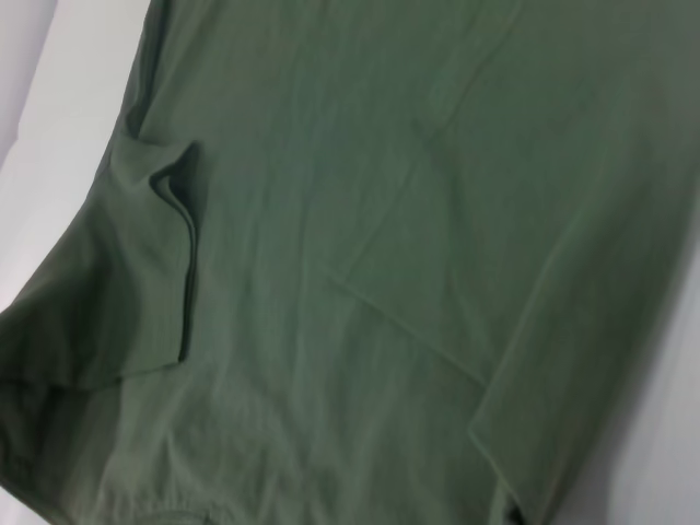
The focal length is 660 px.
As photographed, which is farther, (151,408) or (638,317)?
(151,408)

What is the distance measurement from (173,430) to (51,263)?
0.197 m

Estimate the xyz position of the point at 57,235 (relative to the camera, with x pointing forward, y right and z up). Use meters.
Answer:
(0.610, -0.273, 0.027)

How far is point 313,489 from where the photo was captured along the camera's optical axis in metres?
0.280

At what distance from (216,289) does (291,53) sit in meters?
0.155

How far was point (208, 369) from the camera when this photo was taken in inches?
14.31

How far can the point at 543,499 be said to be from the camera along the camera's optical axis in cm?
21.1

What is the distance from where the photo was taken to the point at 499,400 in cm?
23.0

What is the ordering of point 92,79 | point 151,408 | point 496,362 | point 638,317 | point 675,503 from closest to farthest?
point 675,503, point 638,317, point 496,362, point 151,408, point 92,79

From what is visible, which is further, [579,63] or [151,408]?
[151,408]

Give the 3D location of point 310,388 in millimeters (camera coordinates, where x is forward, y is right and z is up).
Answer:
(302, -21, -56)

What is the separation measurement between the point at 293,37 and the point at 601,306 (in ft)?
0.930

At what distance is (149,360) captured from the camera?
40.8 centimetres

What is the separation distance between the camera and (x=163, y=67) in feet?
1.825

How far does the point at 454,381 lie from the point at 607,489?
67 mm

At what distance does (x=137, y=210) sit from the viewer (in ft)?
1.546

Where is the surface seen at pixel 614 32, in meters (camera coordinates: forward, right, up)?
(0.247, 0.095, 0.086)

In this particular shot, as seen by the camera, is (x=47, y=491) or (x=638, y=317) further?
(x=47, y=491)

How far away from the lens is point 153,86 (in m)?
0.558

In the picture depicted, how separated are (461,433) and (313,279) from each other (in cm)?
11.7

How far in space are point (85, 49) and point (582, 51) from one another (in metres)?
0.631

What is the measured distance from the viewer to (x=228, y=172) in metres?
0.422

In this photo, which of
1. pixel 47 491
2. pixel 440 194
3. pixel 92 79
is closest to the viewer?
pixel 440 194
